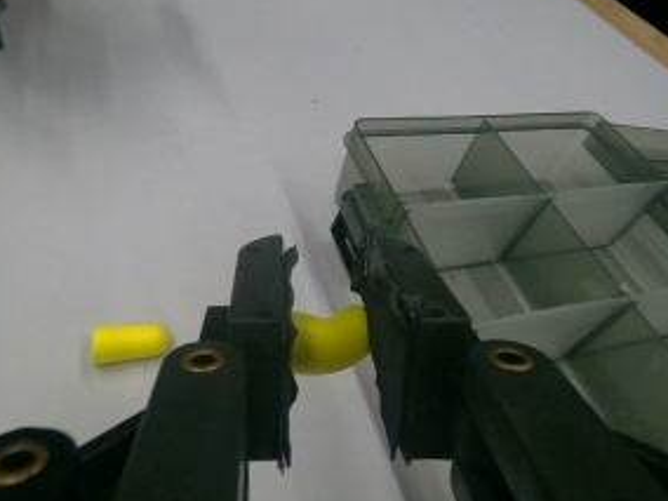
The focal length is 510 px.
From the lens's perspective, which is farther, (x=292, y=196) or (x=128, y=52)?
(x=128, y=52)

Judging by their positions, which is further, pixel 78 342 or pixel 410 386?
pixel 78 342

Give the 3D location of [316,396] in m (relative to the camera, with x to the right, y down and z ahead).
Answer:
(-0.006, 0.049, 0.174)

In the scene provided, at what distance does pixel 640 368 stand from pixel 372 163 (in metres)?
0.112

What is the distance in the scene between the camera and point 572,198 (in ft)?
0.694

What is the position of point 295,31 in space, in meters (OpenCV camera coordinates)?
(-0.026, -0.144, 0.332)

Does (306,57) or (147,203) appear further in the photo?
(306,57)

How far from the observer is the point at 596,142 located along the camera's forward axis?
25.4 cm

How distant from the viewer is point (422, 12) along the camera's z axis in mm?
389

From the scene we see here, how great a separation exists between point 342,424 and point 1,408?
0.106 m

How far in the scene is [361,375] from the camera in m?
0.183

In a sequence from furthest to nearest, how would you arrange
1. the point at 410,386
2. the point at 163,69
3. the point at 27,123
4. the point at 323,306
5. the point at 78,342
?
the point at 163,69 > the point at 27,123 > the point at 323,306 > the point at 78,342 > the point at 410,386

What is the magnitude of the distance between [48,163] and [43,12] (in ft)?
0.446

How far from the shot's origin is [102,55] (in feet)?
0.890

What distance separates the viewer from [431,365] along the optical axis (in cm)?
7.4

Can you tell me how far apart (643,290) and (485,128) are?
0.103 metres

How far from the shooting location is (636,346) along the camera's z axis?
177 millimetres

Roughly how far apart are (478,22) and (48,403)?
386 mm

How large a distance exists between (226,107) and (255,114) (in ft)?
0.051

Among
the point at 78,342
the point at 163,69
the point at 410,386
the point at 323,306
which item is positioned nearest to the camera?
the point at 410,386

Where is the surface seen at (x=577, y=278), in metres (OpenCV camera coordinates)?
(0.088, 0.010, 0.195)

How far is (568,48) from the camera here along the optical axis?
40.0 cm

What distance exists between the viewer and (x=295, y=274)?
0.204 metres
